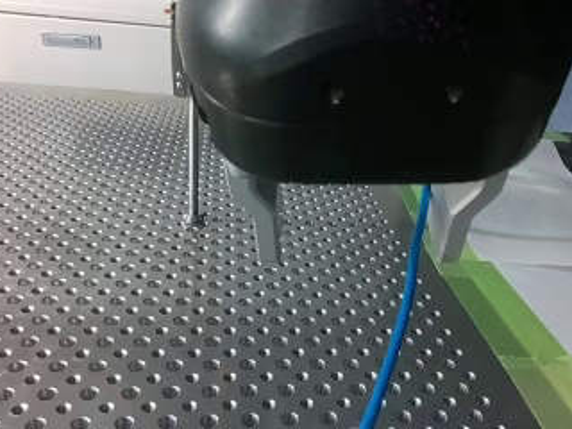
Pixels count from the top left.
Q: Which is nearer to us in this shot, point column 6, row 25 or point column 252, row 363? Use a full sentence.
A: Looking at point column 6, row 25 and point column 252, row 363, the camera sits closer to point column 252, row 363.
Q: which is nearer, point column 113, row 42 or point column 6, row 385
Use a full sentence.
A: Of point column 6, row 385 and point column 113, row 42, the one nearer the lens is point column 6, row 385.
Q: Looking at this photo, is point column 77, row 177 farther from the camera than point column 329, row 297?
A: yes
Q: How far back from the lens is point column 47, row 386? Round it. Use a full sentence.
A: Measured from the camera, point column 47, row 386 is 28 centimeters away.
